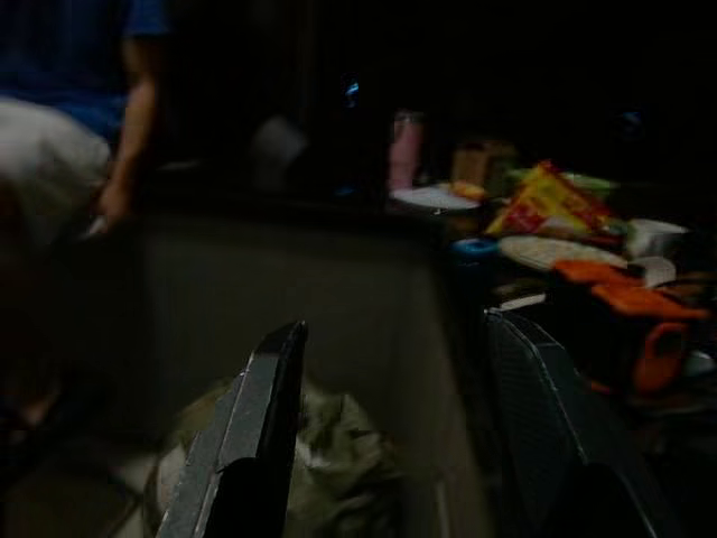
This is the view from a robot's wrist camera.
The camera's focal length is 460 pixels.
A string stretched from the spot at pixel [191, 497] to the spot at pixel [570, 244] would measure 792 mm.
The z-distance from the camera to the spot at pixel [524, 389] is 85 mm.
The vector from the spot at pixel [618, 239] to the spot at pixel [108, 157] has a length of 906 mm.
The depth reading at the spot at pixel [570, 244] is 754 mm.
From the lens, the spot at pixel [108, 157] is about 800 mm away.
